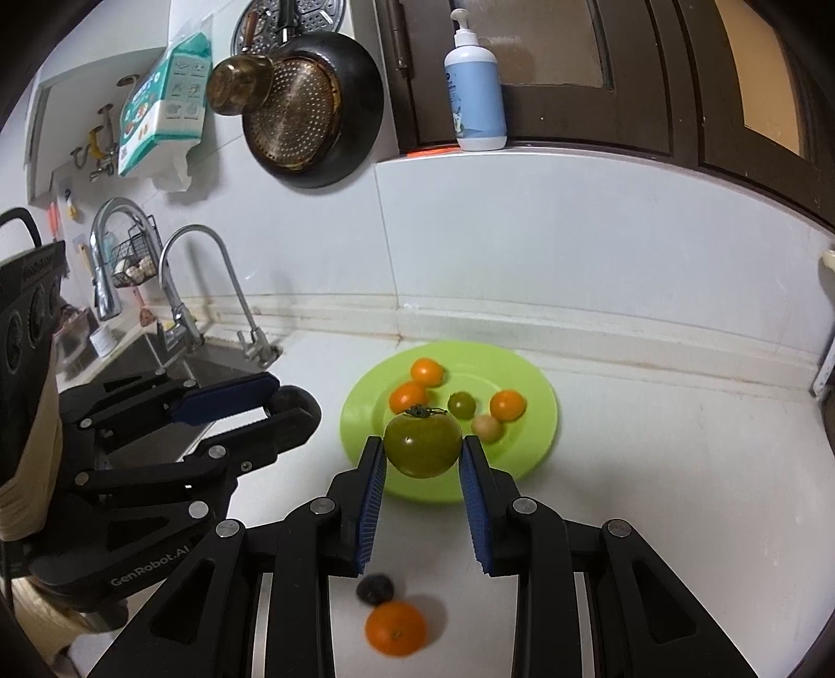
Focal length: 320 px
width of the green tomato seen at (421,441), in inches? Around 1.1 in, I'd say.
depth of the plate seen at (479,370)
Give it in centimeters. The depth is 36.6 cm.
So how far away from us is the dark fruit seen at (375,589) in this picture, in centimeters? The dark fruit seen at (375,589) sits about 17.5 cm away.
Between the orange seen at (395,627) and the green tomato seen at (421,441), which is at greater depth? The orange, it's more distant.
